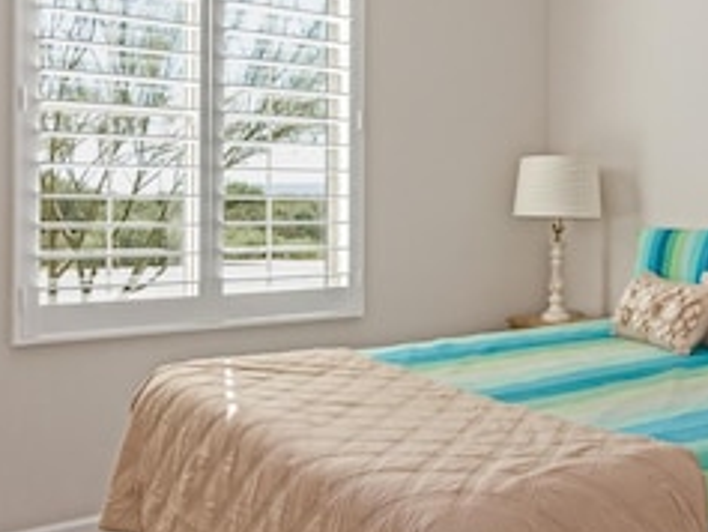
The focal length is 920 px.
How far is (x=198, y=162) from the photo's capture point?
361 centimetres

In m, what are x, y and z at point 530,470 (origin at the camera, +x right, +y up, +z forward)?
(0.32, -0.36, 1.65)

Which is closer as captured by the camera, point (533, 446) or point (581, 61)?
point (533, 446)

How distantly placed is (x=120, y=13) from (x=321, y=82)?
85cm

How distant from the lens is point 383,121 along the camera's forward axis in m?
4.06

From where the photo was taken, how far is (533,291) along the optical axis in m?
4.58

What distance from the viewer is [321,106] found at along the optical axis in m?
3.90

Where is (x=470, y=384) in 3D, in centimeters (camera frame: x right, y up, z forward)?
(32, -31, 248)

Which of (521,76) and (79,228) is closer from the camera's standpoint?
(79,228)

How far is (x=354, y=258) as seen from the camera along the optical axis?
158 inches

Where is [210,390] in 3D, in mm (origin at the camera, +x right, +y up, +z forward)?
(-354, -313, 2484)

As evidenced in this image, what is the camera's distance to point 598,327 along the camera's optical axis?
3292mm

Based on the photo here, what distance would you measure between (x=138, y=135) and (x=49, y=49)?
42 centimetres

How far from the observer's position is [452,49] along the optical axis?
4234 millimetres

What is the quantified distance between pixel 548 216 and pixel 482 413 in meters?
2.16

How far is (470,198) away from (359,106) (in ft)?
2.43

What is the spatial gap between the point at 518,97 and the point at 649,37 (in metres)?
0.73

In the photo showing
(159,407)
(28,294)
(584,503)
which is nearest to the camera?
(584,503)

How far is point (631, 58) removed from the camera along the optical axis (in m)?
4.09

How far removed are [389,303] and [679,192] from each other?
1.36 m

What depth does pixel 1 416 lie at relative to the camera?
3.35 meters

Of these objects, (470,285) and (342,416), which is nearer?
(342,416)

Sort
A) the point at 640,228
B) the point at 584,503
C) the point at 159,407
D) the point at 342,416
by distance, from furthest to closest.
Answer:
the point at 640,228 > the point at 159,407 > the point at 342,416 > the point at 584,503
